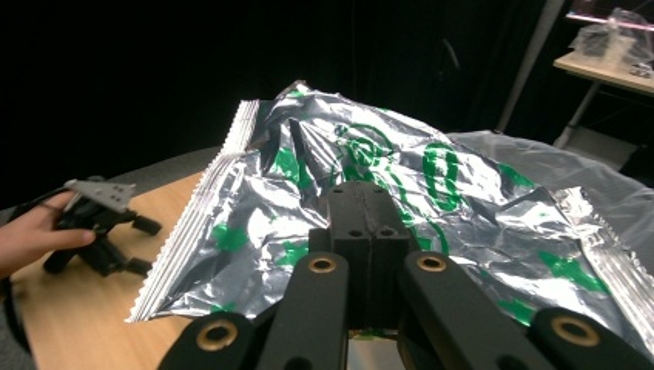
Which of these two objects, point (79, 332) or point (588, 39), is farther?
point (588, 39)

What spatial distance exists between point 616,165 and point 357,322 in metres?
2.03

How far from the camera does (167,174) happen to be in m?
1.49

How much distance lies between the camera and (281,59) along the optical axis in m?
1.67

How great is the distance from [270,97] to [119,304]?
56.93 inches

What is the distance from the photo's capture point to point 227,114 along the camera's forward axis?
162.8 cm

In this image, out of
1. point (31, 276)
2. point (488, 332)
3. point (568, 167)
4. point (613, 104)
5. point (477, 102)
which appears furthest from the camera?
point (477, 102)

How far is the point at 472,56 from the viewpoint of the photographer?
1.83 meters

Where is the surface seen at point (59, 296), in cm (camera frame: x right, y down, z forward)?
(-35.8, 15.0, 44.5)

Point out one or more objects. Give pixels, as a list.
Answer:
- foil bag (363,154)

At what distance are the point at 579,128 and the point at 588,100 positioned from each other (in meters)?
0.19

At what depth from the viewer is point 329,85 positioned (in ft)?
5.57

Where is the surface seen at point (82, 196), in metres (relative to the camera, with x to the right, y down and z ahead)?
(-0.304, 0.015, 0.414)

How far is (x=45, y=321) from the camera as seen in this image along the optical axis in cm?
41.8

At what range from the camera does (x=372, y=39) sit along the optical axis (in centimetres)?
155.6

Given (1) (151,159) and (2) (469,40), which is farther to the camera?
(2) (469,40)

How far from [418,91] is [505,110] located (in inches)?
32.26

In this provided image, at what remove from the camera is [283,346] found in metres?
0.05
